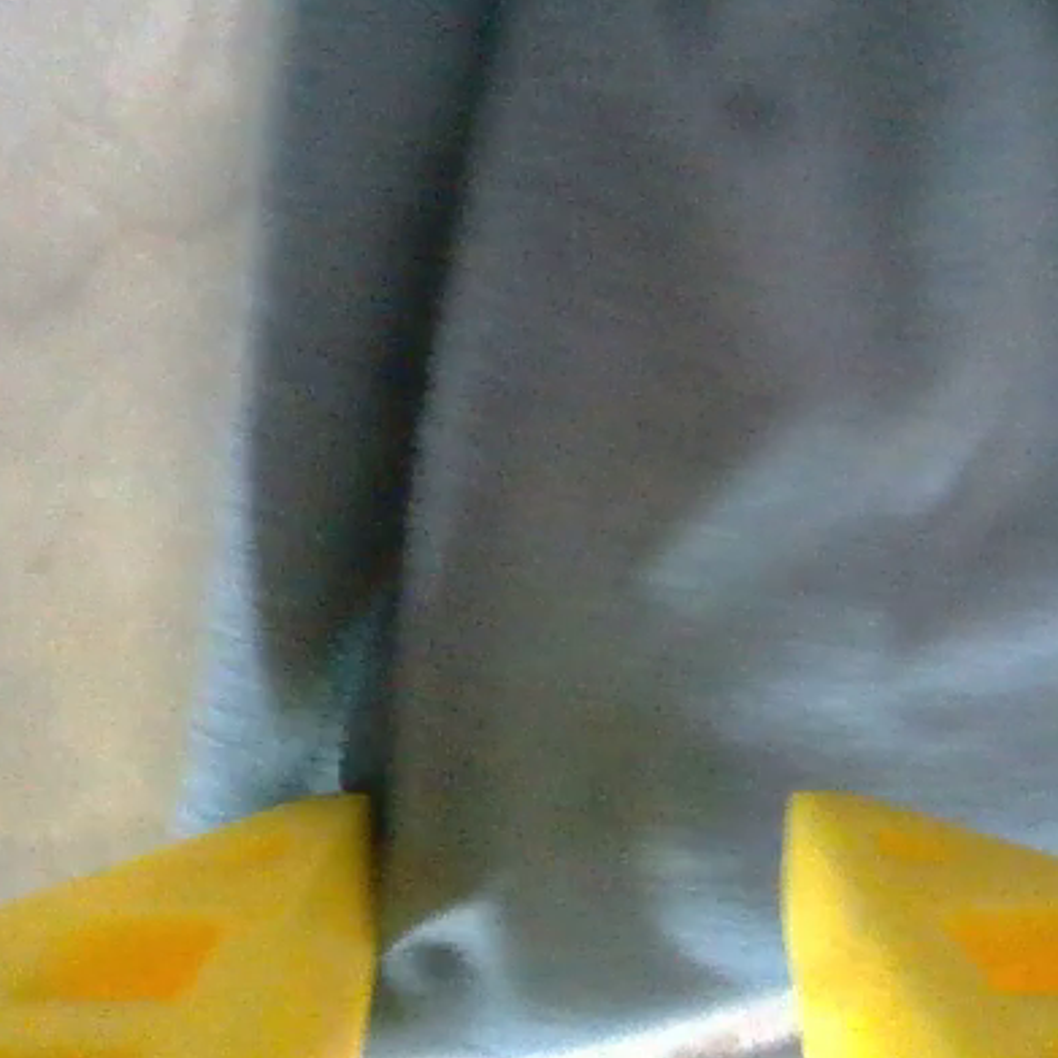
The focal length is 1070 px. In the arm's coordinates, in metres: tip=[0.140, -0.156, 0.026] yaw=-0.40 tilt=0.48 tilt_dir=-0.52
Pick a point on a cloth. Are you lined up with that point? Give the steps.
Cloth: at (853, 280)
Where the gripper would land: (528, 770)
Offset right in the image ≈ 0.034 m
Offset up in the image ≈ 0.043 m
Image right, in the arm's axes = (cos(yaw), sin(yaw)) = (cos(-0.40), sin(-0.40)) = (0.921, -0.389)
Image up, in the arm's axes = (-sin(yaw), cos(yaw)) = (0.389, 0.921)
Move = offset right × image right + offset up × image up = 0.034 × (0.921, -0.389) + 0.043 × (0.389, 0.921) = (0.048, 0.026) m
New position = tip + move = (0.140, -0.156) + (0.048, 0.026) = (0.188, -0.130) m
Distance to move = √(0.048² + 0.026²) = 0.055 m
Lined up (within 0.02 m)? 0.055 ≥ 0.02, so no
